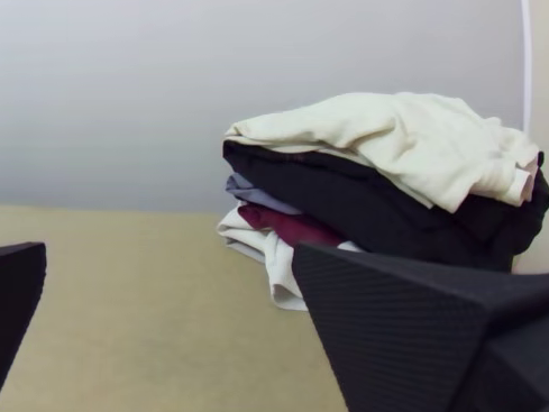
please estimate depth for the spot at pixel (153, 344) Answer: 29.1 cm
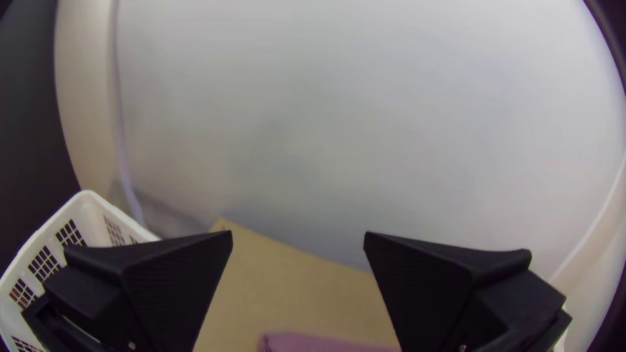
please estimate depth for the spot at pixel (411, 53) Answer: 29.6 cm
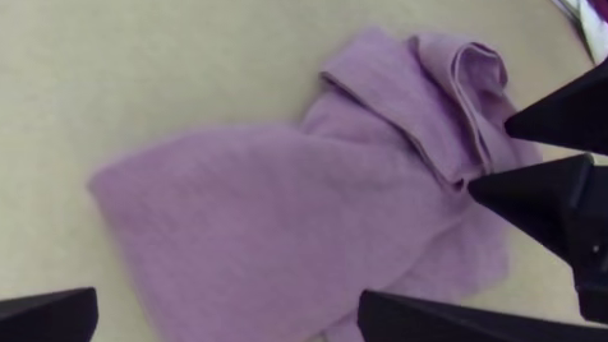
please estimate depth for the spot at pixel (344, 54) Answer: 27.5 cm
